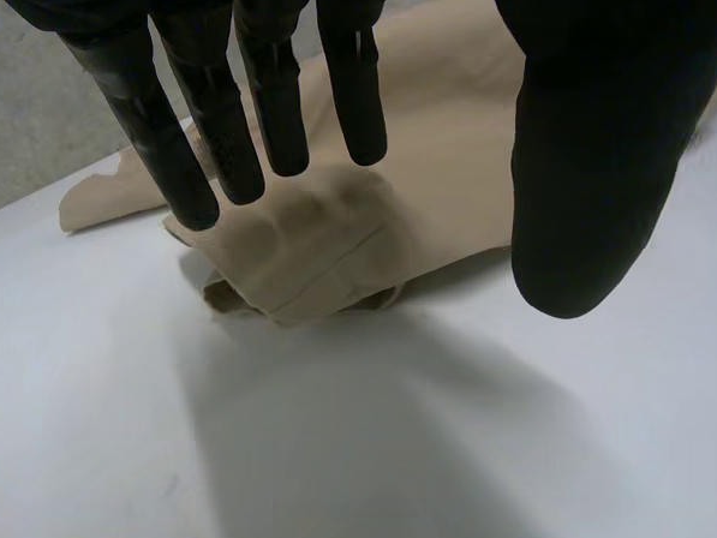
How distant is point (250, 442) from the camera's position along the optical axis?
0.24m

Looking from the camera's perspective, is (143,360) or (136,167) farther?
(136,167)

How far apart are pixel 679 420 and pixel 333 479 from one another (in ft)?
0.52

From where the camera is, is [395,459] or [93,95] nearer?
[395,459]

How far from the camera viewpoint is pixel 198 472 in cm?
23.6

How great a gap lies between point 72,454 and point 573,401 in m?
0.27

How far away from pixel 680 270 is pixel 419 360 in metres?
0.15

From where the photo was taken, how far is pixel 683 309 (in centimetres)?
24.7

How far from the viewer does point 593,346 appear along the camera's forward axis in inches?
9.57

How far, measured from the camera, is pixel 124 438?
259 millimetres

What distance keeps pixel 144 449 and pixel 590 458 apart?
222mm

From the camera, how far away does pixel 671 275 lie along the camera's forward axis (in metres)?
0.26

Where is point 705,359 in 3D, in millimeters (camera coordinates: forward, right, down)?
(226, 166, 43)

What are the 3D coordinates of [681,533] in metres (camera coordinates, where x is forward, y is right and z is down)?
(0.178, 0.122, 0.100)

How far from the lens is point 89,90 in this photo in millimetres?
567

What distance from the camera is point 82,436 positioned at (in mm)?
266

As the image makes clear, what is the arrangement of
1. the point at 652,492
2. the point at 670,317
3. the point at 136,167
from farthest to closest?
the point at 136,167, the point at 670,317, the point at 652,492

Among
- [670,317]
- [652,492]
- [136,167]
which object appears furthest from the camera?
[136,167]

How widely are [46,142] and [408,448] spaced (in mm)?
582

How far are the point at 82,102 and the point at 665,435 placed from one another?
656mm

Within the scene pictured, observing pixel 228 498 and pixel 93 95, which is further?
pixel 93 95

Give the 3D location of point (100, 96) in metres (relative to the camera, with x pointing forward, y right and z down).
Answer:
(0.575, -0.320, -0.214)

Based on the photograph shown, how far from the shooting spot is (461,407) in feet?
0.76
